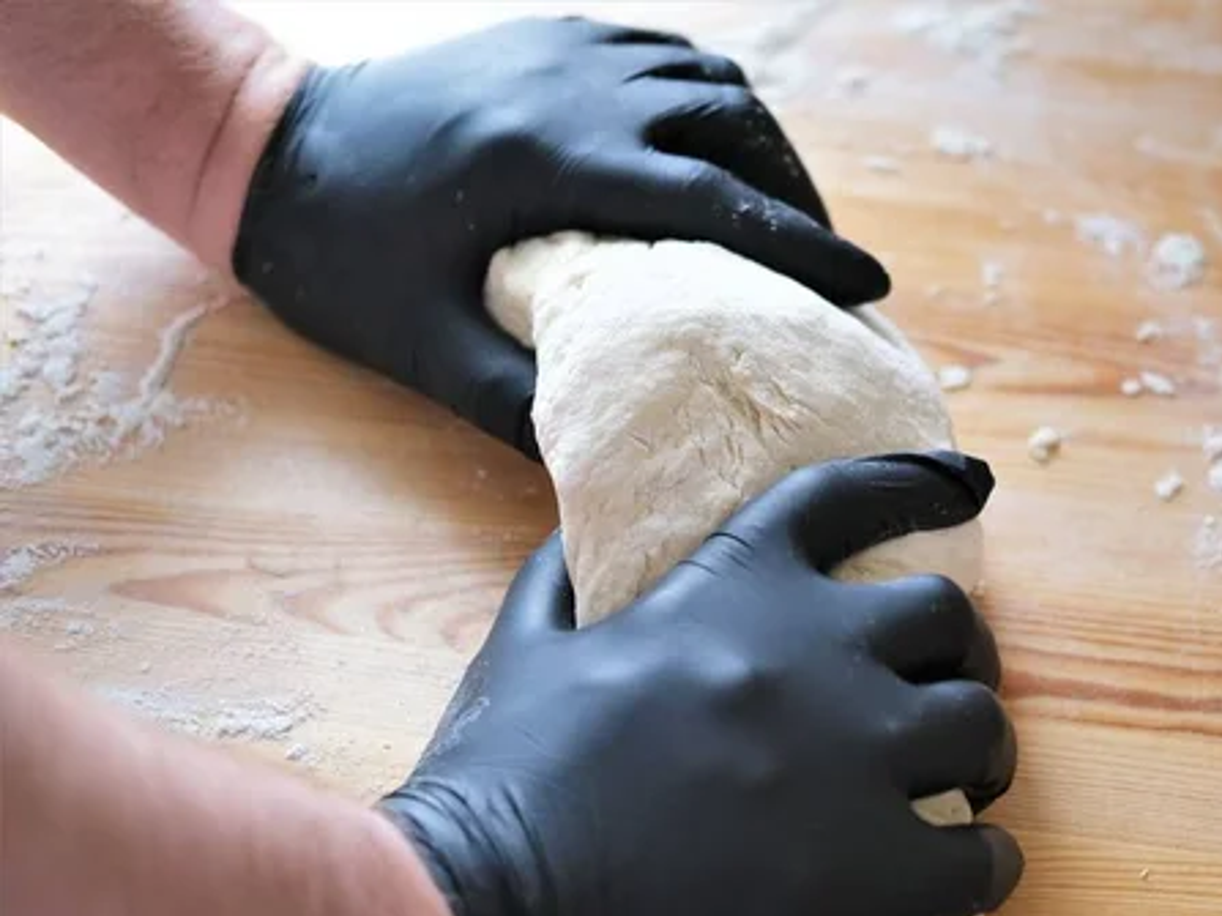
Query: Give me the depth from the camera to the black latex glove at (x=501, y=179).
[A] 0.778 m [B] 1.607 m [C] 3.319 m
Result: A
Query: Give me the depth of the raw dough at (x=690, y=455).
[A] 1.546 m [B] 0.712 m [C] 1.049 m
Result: B
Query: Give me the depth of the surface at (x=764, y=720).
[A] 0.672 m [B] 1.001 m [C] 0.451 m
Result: A
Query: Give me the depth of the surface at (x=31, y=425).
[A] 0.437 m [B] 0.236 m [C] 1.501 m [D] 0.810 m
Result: D
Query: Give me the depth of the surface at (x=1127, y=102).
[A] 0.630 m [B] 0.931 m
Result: B
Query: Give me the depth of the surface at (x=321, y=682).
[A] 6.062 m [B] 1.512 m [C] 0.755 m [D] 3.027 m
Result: C
